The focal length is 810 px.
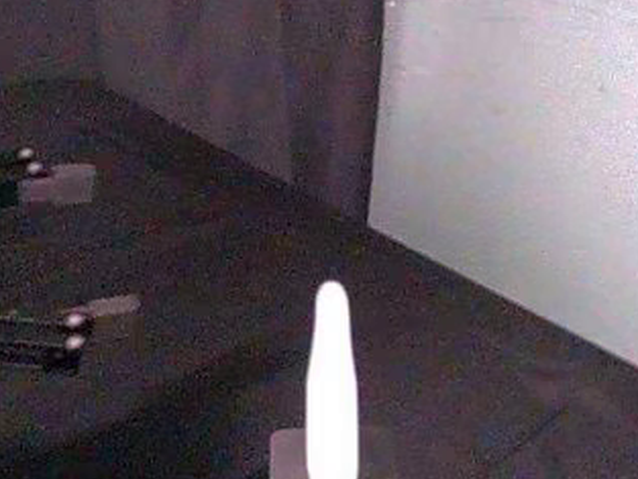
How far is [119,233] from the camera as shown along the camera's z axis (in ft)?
1.830

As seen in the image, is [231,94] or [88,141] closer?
[88,141]

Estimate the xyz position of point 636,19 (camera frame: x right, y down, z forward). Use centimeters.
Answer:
(27.7, -19.3, 69.8)

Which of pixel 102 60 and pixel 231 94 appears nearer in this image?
pixel 102 60

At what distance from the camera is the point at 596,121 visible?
2.497 ft

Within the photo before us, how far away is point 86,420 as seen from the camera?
1.352ft

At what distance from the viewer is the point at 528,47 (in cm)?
77.9

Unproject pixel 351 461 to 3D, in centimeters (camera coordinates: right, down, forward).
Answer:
(0.6, 3.9, 14.7)

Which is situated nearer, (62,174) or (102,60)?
(62,174)

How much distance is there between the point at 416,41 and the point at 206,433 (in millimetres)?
579

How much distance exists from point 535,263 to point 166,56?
0.451 m

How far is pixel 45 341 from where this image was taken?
30.8 centimetres

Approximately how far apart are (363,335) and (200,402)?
107mm

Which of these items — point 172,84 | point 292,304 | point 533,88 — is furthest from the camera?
point 172,84

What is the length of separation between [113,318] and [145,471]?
0.100m

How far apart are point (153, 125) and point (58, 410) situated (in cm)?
35.9

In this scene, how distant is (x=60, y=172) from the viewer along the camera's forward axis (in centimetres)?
36.9

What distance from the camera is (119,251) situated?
1.774 feet

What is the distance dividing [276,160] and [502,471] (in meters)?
0.589

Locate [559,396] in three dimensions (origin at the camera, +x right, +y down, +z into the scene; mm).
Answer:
(128, 83, 447)

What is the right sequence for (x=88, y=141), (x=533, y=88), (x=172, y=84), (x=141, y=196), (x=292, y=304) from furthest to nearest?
(x=172, y=84)
(x=533, y=88)
(x=88, y=141)
(x=141, y=196)
(x=292, y=304)

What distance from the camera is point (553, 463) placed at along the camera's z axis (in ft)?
1.343

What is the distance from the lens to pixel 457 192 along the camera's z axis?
90.7cm
